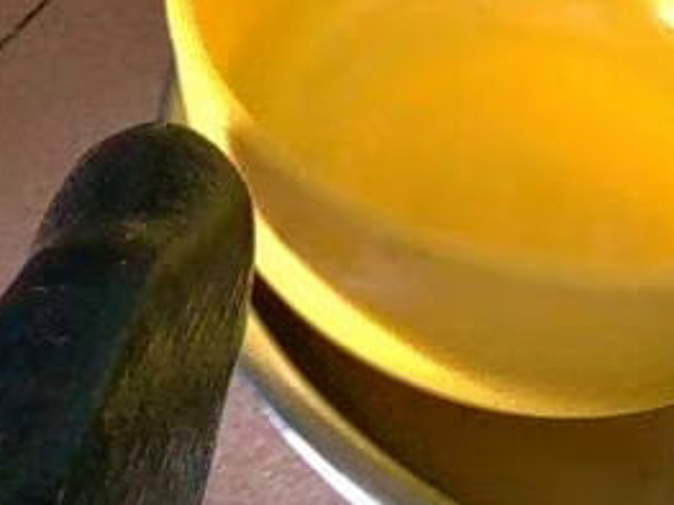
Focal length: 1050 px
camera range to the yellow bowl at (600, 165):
0.177 metres
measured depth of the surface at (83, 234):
0.084 metres
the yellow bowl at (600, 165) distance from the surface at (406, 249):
0.077 metres
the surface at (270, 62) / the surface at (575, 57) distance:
0.058 metres
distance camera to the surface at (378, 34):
0.183 metres
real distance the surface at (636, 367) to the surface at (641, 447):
0.036 metres
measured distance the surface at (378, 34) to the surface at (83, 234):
0.109 metres
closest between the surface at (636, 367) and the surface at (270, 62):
the surface at (636, 367)
